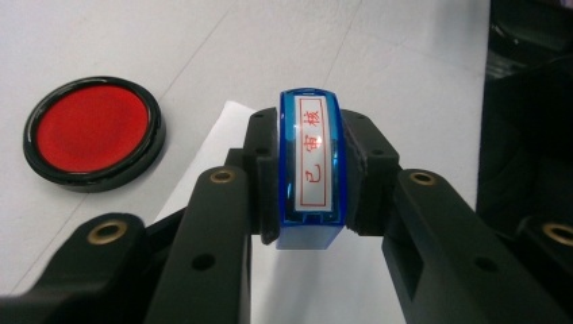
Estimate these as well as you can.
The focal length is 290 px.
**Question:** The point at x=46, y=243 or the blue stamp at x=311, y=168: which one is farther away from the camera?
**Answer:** point at x=46, y=243

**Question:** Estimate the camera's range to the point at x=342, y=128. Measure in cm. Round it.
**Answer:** 9

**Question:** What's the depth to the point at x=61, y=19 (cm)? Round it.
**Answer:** 21

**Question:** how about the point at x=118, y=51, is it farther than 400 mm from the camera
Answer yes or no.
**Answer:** No

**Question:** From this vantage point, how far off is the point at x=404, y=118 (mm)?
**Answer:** 193

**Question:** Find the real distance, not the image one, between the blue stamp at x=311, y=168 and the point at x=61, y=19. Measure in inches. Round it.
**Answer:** 9

